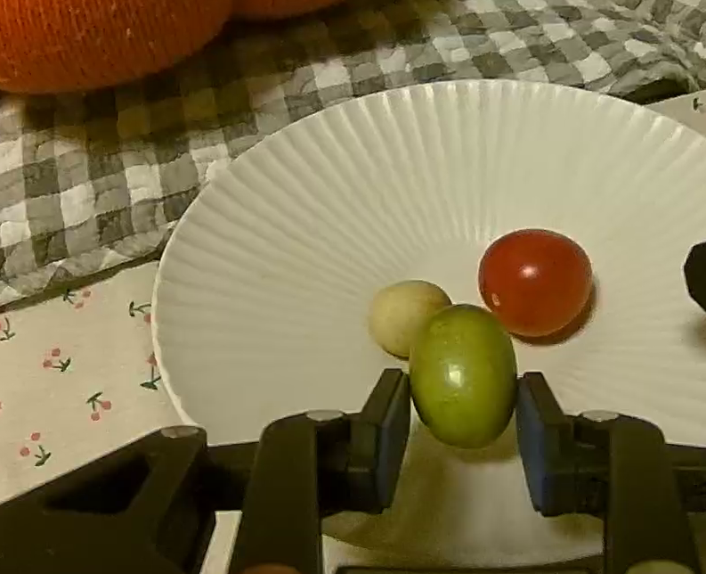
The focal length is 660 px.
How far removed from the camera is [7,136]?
0.28 m

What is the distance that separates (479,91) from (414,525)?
19.6 centimetres

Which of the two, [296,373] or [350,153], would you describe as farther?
[350,153]

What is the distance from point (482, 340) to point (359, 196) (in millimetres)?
128

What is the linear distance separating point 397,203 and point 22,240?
6.48 inches

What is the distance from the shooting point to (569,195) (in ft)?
0.84

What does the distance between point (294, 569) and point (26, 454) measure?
0.19m

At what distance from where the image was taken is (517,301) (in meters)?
0.21

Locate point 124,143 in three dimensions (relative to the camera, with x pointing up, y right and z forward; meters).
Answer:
(0.062, -0.105, 0.283)

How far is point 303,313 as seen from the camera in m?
0.23

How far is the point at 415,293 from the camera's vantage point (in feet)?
0.72

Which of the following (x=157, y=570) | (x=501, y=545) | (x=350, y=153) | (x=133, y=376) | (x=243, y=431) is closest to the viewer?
(x=157, y=570)

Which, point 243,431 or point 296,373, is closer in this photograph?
point 243,431

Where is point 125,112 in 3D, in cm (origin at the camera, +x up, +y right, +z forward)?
(7.8, -10.8, 29.0)

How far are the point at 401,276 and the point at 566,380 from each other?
74 millimetres

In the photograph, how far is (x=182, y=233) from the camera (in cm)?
23.2

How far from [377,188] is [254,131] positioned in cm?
6.4

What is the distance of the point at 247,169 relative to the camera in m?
0.26

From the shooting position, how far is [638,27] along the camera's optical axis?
12.91 inches

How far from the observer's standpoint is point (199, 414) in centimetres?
17.6

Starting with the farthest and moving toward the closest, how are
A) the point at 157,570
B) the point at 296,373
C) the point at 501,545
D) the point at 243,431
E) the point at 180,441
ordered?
the point at 296,373 → the point at 243,431 → the point at 501,545 → the point at 180,441 → the point at 157,570

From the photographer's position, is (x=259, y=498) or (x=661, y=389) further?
(x=661, y=389)

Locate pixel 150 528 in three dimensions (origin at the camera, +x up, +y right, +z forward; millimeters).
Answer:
(-29, -25, 73)
